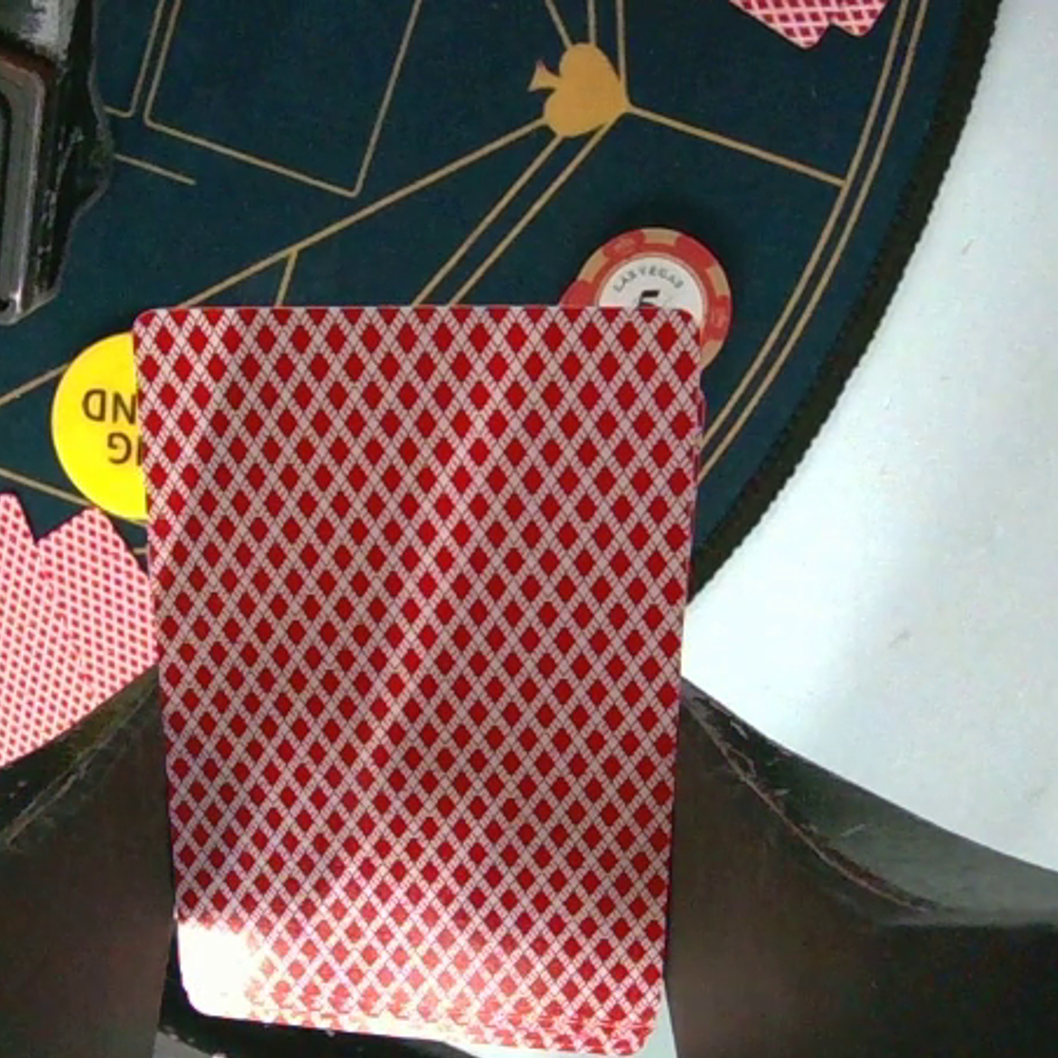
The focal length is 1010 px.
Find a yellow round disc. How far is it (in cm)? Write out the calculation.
Pixel: (97, 415)
Endpoints: (89, 348), (103, 509)
Size in pixels = sqrt((103 - 89)^2 + (509 - 348)^2) = 162 px
Physical size ≈ 4.3 cm
Distance = focal length * physical size / size in pixels = 1010 * 4.3 / 162 = 26.8 cm
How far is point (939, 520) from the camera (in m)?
0.27
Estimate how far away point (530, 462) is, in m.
0.11
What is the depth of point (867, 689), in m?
0.28
